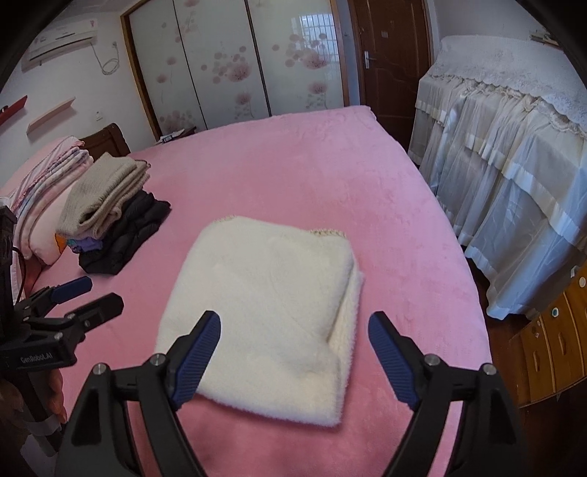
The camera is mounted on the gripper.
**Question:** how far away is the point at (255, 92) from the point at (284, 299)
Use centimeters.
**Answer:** 211.3 centimeters.

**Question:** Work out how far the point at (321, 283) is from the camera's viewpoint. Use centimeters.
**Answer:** 31.1 centimeters.

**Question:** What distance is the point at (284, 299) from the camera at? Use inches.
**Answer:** 11.7 inches.

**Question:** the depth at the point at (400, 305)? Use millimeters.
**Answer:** 299 millimeters.

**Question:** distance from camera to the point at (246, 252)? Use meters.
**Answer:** 0.356 meters.

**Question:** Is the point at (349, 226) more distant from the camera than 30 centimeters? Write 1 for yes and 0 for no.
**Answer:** 1

